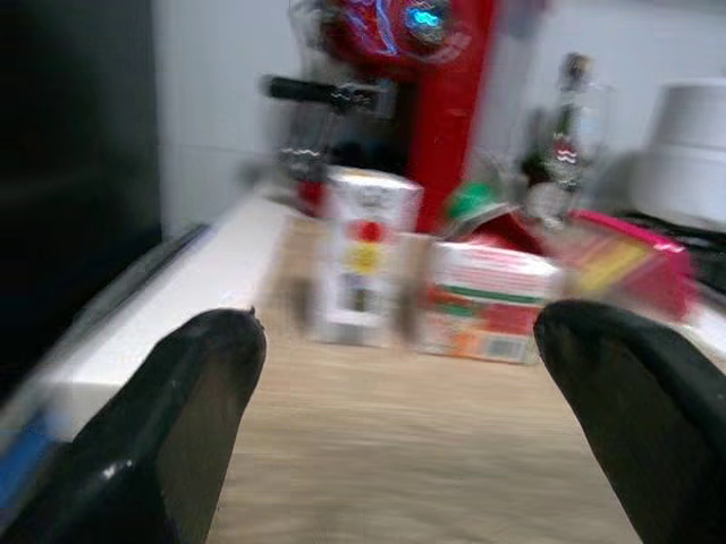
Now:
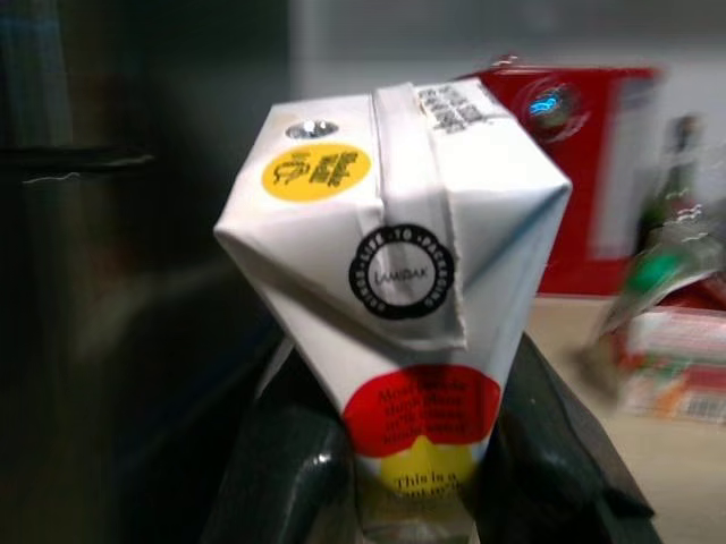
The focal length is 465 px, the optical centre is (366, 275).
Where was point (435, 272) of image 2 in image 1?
moved
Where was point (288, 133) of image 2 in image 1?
moved
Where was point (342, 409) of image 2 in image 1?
moved
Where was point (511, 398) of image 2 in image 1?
on the gripper
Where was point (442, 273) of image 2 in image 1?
moved
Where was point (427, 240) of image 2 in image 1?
moved
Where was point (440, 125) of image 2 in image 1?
moved
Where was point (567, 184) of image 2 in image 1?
moved
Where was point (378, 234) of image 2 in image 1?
moved
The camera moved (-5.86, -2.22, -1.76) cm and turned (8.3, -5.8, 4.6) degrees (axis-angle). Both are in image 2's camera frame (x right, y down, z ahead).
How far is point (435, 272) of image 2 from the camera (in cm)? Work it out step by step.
In image 1: it moved, so can't triangulate
Depth by eye: about 5.5 cm
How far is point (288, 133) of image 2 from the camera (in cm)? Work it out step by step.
In image 1: it moved, so can't triangulate
Depth by eye: about 7.1 cm
